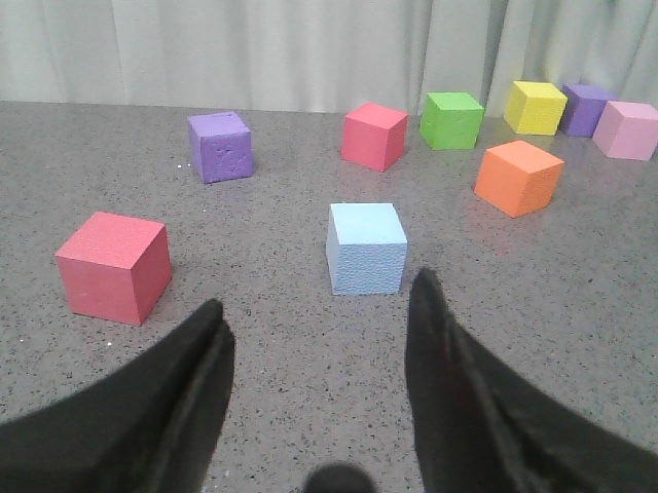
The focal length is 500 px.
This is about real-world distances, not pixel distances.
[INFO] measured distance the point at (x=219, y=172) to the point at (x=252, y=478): 35.1 centimeters
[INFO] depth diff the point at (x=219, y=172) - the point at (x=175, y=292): 14.2 centimeters
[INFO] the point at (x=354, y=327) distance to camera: 41.5 centimeters
